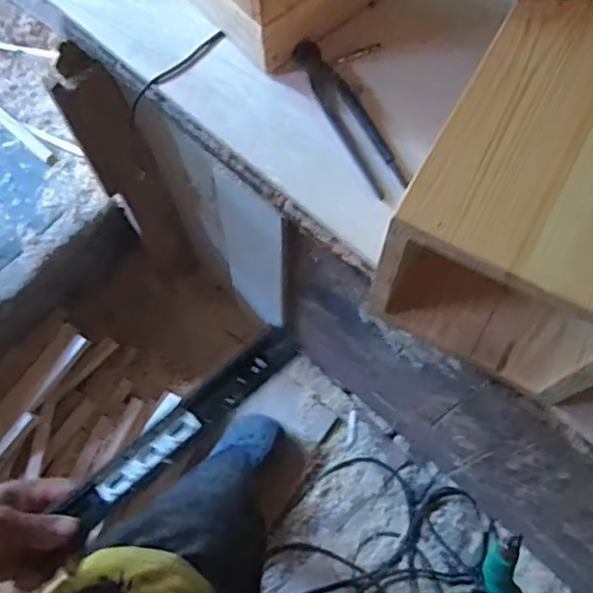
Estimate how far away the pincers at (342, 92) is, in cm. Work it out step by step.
Opposite edges: (308, 39), (402, 187)
True span ≈ 20.2 cm
Span in pixels = √((402 - 308)² + (187 - 39)²) = 175 px
Focal length ≈ 600 px
Distance from the camera = focal length × true span / span in pixels = 600 × 20.2 / 175 = 69.3 cm
